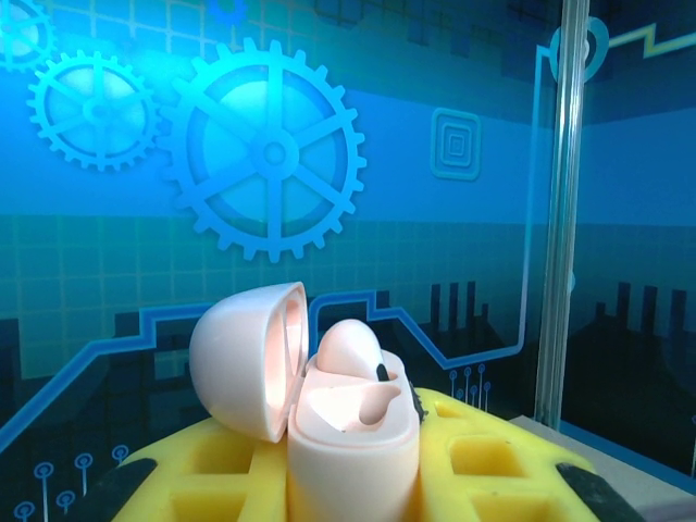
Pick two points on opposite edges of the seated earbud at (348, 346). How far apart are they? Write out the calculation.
Real size: about 1.2 cm
Opposite edges: (321, 342), (381, 352)
Apparent size = sqrt((381 - 321)^2 + (352 - 342)^2) = 61 px
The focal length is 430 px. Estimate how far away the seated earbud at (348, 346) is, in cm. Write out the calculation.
Depth = focal length * real size / apparent size = 430 * 1.2 / 61 = 8.5 cm
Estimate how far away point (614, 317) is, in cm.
78.9
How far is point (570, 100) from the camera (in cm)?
82.7
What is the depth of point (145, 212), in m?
0.493
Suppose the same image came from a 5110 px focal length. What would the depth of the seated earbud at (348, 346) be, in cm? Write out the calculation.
Depth = focal length * real size / apparent size = 5110 * 1.2 / 61 = 100.5 cm
